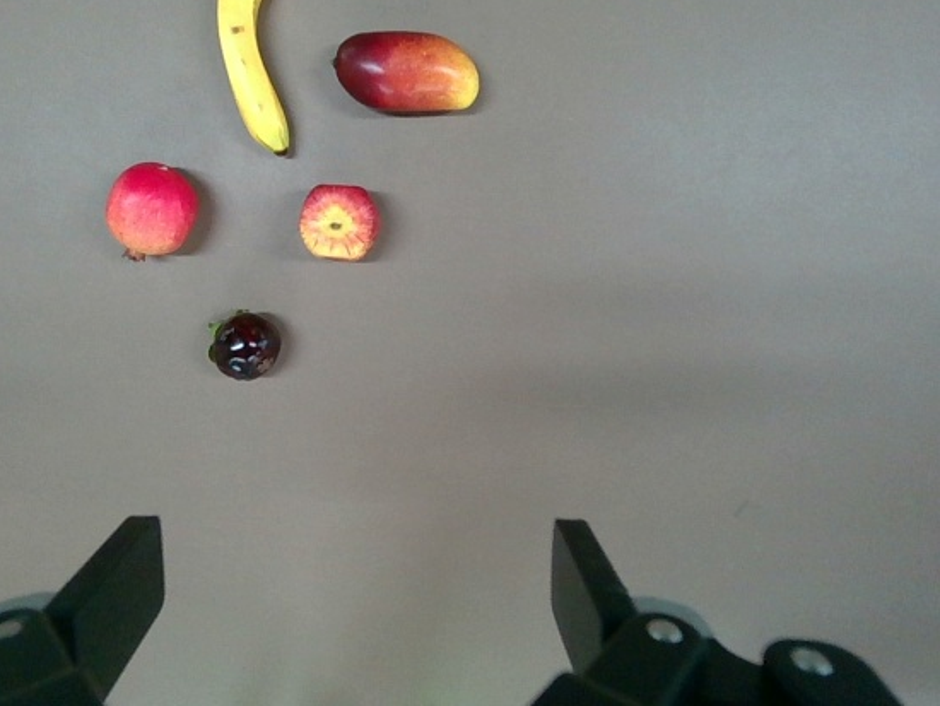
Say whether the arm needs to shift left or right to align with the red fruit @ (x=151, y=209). Left for the red fruit @ (x=151, y=209).
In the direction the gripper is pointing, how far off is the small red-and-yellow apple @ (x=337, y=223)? Close to 39.3 cm.
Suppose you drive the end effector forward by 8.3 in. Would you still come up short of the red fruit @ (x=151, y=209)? Yes
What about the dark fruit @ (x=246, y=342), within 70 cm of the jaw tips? Yes
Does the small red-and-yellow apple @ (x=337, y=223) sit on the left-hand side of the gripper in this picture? Yes
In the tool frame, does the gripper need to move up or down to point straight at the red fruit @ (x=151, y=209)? Move the gripper up.
